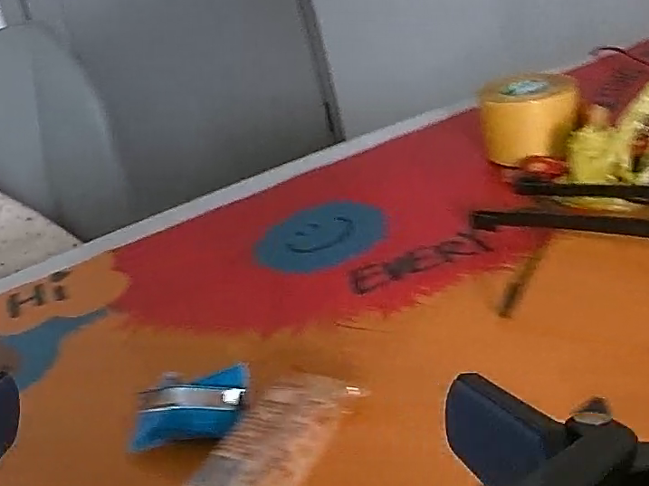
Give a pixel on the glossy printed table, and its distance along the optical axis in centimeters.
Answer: 615,341, 29 cm
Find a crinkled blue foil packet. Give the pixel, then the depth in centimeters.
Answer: 189,414, 31 cm
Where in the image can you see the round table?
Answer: I can't see the round table here.
